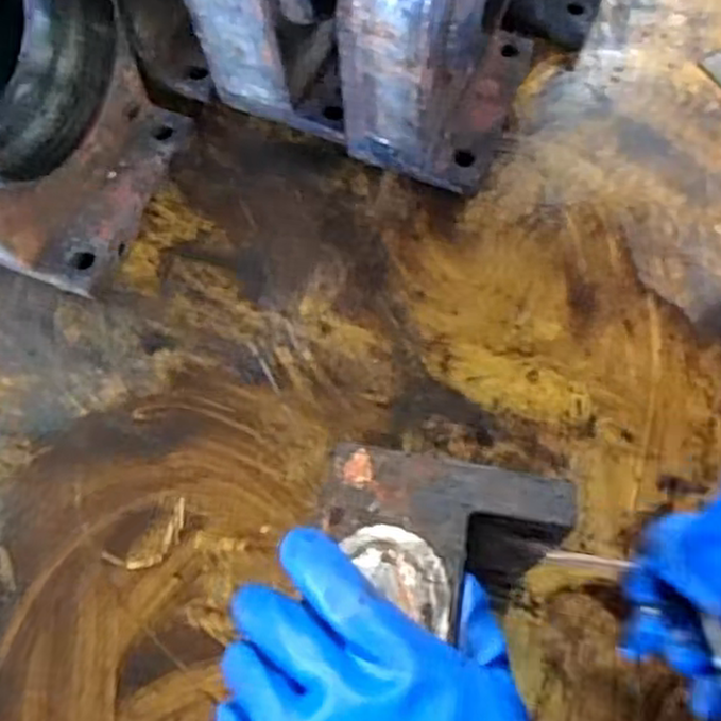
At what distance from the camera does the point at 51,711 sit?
0.623 m

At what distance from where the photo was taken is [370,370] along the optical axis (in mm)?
694

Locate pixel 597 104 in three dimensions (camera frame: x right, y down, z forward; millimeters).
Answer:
(252, -272, 792)

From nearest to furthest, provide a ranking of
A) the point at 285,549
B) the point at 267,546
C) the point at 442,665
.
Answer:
the point at 442,665 → the point at 285,549 → the point at 267,546

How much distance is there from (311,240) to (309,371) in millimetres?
128

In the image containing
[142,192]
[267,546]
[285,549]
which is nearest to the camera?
[285,549]

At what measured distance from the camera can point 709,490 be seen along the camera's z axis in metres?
0.664

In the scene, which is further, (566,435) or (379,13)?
(566,435)

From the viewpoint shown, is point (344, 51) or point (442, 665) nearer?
point (442, 665)

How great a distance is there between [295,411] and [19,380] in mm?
244

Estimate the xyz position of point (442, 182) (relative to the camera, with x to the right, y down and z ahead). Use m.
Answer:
(0.080, -0.175, 0.740)

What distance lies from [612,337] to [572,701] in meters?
0.287

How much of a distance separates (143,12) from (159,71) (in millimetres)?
83

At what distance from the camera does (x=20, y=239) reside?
64.2 cm

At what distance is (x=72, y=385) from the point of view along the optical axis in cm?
69.2

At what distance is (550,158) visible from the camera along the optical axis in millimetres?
766

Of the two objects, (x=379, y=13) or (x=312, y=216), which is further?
(x=312, y=216)

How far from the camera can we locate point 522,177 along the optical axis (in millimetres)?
757

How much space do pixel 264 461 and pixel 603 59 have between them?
0.551m

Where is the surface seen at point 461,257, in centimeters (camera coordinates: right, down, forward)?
(9.5, -10.0, 73.0)

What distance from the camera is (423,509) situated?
0.458 metres

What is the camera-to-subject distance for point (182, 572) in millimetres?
647

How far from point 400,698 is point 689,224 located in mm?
550
